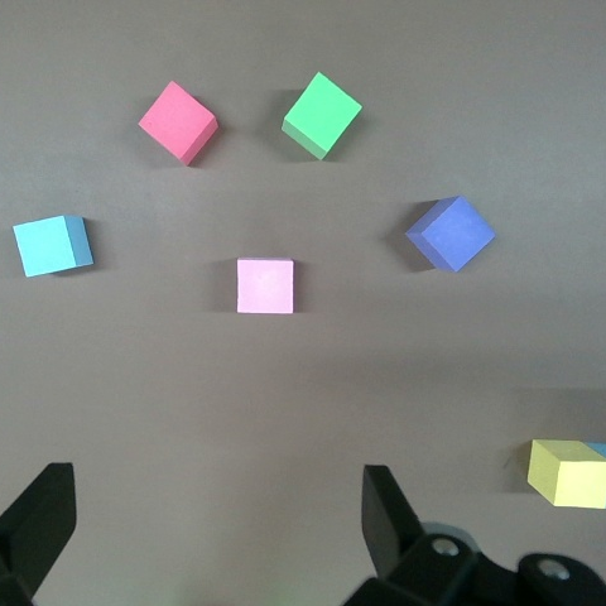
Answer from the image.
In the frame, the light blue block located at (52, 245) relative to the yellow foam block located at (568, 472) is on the left.
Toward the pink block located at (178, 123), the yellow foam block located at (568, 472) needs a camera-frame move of 46.0 centimetres left, 39.7 centimetres up and 5.5 centimetres back.
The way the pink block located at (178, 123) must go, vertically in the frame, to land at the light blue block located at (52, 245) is down.
